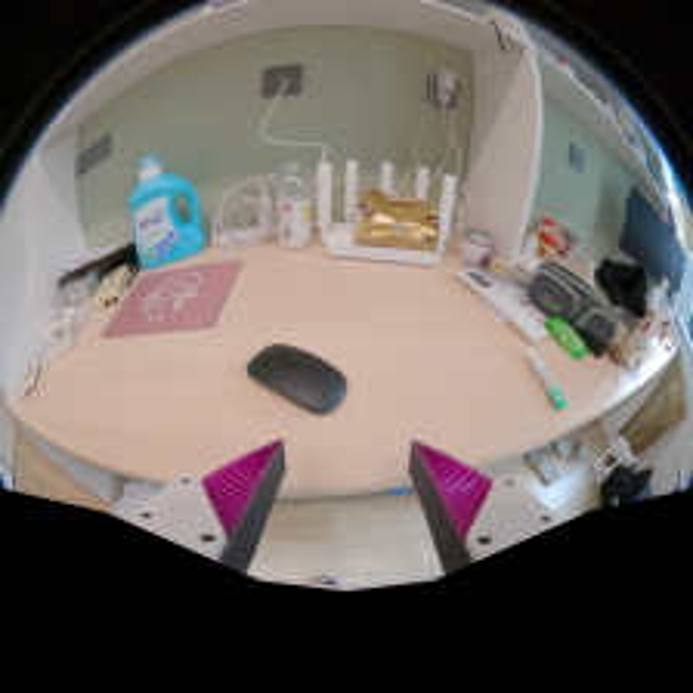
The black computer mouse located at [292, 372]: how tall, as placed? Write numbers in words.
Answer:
two centimetres
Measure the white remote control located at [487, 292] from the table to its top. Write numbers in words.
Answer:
two centimetres
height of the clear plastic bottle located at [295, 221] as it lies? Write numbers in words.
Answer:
seventeen centimetres
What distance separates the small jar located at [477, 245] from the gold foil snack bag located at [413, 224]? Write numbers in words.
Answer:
fifteen centimetres
